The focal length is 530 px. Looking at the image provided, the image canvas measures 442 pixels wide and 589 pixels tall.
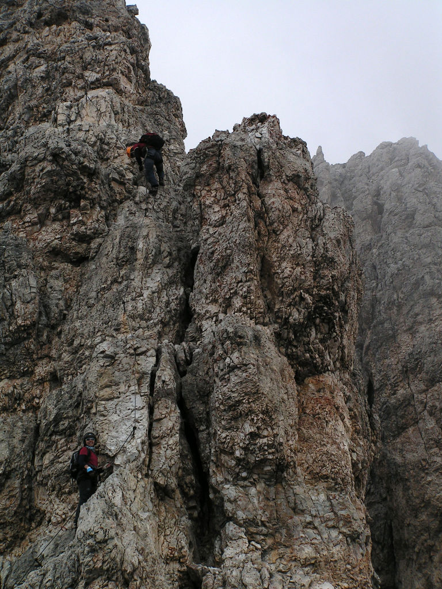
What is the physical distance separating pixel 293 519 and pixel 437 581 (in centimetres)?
1355

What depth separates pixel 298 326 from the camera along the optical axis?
640 inches

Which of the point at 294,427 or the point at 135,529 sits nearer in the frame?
the point at 135,529

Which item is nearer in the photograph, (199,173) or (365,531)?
(365,531)

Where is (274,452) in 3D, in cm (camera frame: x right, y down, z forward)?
(135, 402, 1355)

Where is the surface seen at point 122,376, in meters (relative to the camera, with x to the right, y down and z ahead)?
(-2.78, 2.31, 14.98)

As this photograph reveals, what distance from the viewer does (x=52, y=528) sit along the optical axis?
13625 millimetres

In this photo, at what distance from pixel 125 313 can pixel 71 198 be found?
5.56 meters

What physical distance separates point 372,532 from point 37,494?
1660 cm

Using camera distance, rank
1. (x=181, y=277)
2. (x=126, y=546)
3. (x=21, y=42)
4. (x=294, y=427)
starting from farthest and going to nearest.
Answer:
1. (x=21, y=42)
2. (x=181, y=277)
3. (x=294, y=427)
4. (x=126, y=546)

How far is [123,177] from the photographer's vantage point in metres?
21.0

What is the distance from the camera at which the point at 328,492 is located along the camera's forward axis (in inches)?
548

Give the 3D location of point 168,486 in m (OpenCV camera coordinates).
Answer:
(-1.33, 4.86, 13.45)

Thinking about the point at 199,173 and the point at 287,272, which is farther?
the point at 199,173

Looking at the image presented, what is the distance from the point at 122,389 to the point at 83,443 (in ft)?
5.70

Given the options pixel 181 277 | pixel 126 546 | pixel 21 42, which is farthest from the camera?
pixel 21 42

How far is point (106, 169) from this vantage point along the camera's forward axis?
21.0m

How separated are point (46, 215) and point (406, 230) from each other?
24932 millimetres

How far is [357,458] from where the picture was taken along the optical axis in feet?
52.6

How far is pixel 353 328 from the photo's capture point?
1862 cm

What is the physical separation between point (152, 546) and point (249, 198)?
11355 mm

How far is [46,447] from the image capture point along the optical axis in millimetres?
14859

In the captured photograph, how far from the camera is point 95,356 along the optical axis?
15.5m
